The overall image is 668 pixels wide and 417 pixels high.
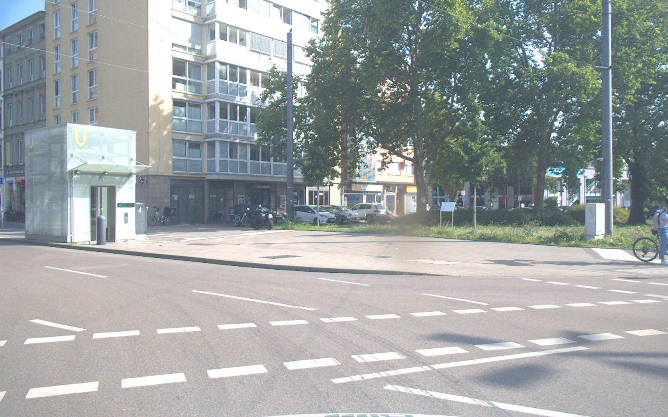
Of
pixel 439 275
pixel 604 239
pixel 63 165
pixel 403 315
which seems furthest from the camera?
pixel 63 165

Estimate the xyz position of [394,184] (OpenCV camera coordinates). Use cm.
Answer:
(564, -207, 5783)

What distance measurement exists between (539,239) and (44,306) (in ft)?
54.2

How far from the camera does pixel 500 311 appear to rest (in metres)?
6.92

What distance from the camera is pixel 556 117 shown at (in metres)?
37.2

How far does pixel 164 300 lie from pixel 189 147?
33971 millimetres

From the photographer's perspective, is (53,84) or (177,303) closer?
(177,303)

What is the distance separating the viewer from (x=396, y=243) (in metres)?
18.4

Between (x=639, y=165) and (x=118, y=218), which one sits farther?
(x=639, y=165)

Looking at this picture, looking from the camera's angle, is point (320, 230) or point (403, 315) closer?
point (403, 315)

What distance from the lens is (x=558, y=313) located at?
690 cm

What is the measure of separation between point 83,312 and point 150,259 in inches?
276

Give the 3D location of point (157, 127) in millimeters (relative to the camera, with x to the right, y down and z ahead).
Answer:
(-12324, -5006, 37940)

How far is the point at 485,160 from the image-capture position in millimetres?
24849

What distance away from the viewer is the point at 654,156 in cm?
3574

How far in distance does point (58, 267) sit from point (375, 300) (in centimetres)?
737

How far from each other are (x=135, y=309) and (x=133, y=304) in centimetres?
24

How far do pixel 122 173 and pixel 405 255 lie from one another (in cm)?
1311

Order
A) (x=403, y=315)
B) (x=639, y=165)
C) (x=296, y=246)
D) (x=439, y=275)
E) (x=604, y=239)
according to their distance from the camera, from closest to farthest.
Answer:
(x=403, y=315), (x=439, y=275), (x=296, y=246), (x=604, y=239), (x=639, y=165)

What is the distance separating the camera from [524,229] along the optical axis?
21343 mm

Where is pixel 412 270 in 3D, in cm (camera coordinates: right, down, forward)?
(151, 129, 1158)

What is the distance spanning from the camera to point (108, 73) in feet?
134

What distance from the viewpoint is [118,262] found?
12.7m
